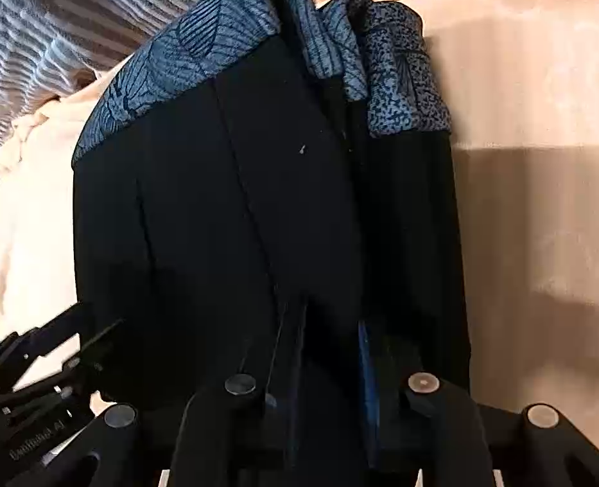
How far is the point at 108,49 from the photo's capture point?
0.242 metres

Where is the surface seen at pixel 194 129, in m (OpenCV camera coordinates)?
(-0.039, -0.041, 0.139)

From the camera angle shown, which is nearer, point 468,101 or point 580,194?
point 580,194

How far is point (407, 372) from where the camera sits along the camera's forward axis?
0.259 ft

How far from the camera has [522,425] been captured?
0.062m

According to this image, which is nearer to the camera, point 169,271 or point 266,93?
point 266,93

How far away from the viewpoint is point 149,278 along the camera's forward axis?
186 millimetres

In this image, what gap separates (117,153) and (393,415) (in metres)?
0.185

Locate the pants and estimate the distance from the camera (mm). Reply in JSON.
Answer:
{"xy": [223, 221], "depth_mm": 141}

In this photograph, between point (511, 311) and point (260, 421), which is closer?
point (260, 421)

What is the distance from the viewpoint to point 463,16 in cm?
14.6

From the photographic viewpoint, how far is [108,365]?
18.3cm

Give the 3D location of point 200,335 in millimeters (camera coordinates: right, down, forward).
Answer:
(-42, 39, 161)

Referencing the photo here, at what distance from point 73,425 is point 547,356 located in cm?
20.3

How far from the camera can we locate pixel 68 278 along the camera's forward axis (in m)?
0.333

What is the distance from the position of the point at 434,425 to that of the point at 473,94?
0.449ft

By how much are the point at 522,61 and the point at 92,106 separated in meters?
0.318

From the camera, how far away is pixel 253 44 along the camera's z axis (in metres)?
0.106
